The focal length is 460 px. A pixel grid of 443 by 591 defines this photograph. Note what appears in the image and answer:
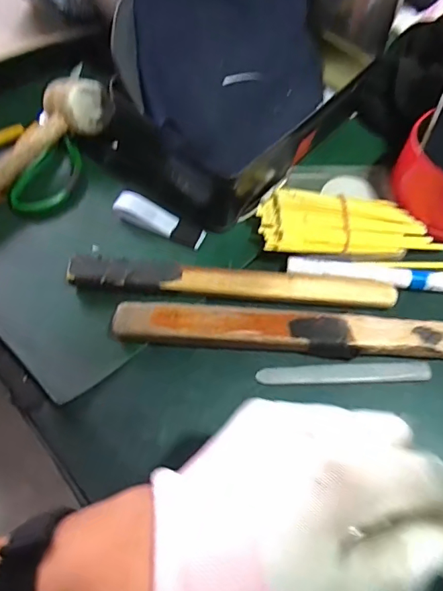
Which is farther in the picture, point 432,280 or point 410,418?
point 432,280

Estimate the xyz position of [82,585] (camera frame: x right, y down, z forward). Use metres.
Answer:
(-0.058, 0.120, 0.191)

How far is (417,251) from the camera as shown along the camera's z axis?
40.0 cm

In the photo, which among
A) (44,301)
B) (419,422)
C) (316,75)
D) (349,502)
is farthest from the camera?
(316,75)

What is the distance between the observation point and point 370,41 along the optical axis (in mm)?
488

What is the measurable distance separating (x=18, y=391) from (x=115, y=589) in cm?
18.9

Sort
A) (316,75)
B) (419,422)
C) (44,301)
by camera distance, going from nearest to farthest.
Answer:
1. (419,422)
2. (44,301)
3. (316,75)

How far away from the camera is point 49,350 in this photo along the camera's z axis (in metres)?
0.349

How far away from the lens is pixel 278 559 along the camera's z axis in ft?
0.587

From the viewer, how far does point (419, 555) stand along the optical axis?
7.33 inches

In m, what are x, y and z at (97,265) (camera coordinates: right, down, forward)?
(-0.099, -0.024, 0.368)

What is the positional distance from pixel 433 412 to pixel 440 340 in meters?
0.053

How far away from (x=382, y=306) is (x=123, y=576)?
10.42 inches

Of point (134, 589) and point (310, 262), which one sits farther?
point (310, 262)

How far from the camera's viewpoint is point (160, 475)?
0.223 metres

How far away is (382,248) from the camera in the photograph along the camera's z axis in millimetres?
391

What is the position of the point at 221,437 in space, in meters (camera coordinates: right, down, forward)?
(0.000, 0.072, 0.233)

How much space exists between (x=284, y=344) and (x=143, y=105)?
8.56 inches

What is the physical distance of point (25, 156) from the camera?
1.343 feet

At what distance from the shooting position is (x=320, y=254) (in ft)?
1.266

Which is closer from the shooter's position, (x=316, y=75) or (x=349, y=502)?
(x=349, y=502)

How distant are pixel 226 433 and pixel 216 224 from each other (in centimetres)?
21.4

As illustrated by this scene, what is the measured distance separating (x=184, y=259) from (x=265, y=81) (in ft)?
0.601
